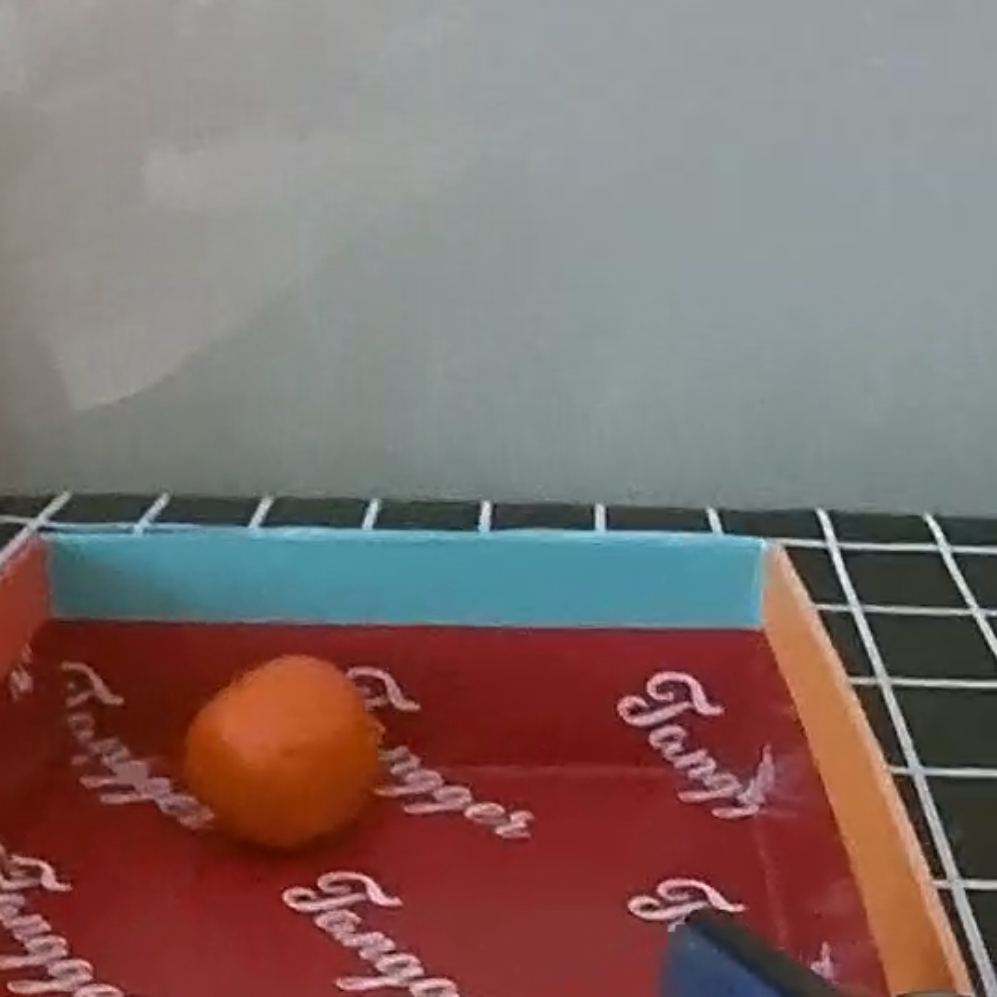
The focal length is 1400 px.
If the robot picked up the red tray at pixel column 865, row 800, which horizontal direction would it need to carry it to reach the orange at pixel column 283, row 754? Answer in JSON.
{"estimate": "left"}

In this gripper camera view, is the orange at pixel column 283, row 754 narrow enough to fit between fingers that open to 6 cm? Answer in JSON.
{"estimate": true}

